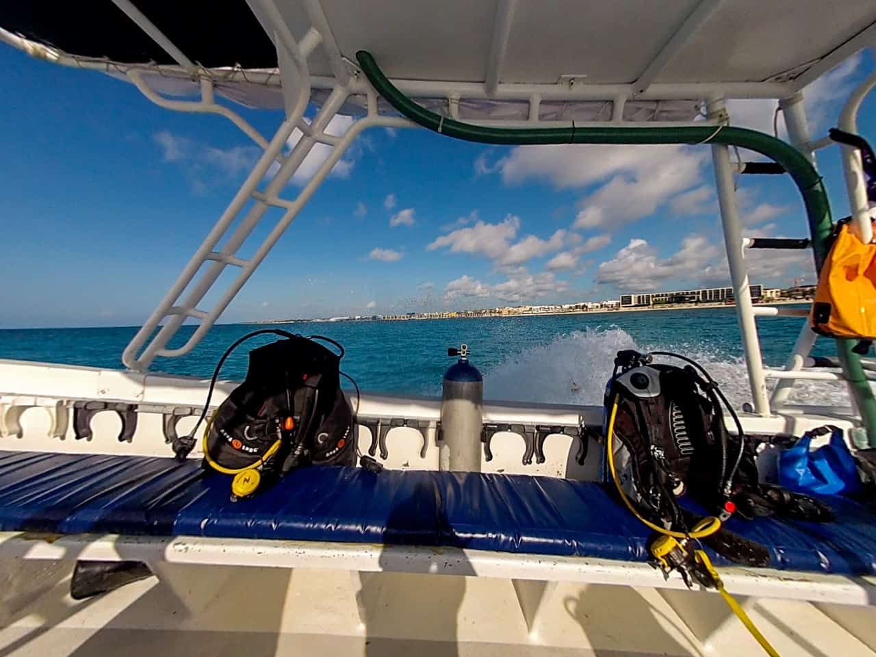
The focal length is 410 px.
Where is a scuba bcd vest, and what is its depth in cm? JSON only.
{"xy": [688, 451], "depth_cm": 154.5}
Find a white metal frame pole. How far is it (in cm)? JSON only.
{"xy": [738, 266], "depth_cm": 179.3}
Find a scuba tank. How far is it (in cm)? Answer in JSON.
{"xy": [462, 415], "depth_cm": 170.7}
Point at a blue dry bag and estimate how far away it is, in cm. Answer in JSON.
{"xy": [820, 465], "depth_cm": 155.7}
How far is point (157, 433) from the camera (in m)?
1.852
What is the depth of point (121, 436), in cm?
183.3
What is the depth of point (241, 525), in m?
1.236
